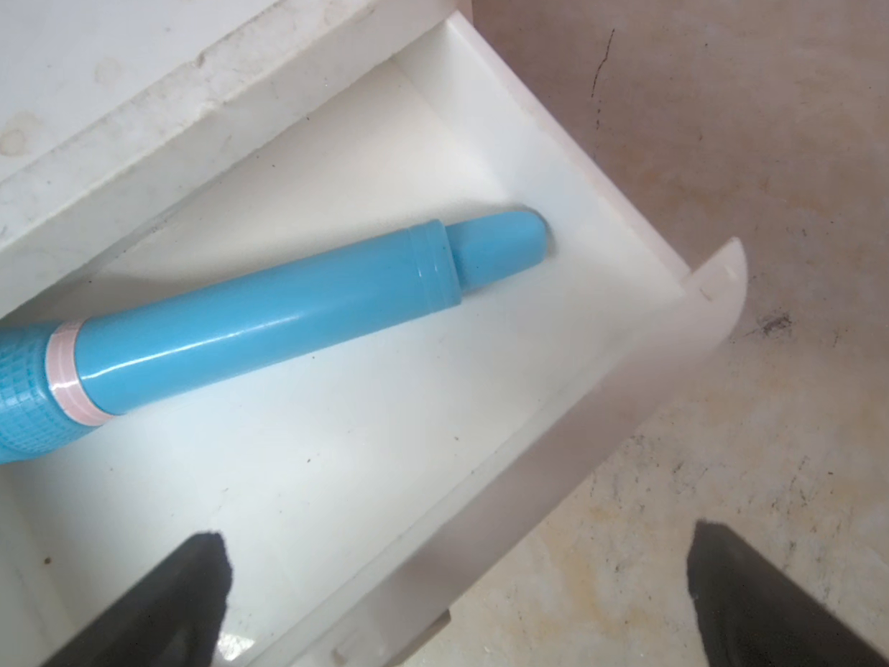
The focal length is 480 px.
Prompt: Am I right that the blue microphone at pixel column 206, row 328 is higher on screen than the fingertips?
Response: Yes.

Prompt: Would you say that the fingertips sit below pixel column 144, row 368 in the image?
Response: Yes.

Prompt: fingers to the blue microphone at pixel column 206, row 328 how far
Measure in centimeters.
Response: 12.1 centimetres.

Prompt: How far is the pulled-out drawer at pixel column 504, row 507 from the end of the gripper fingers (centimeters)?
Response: 3.2 centimetres.

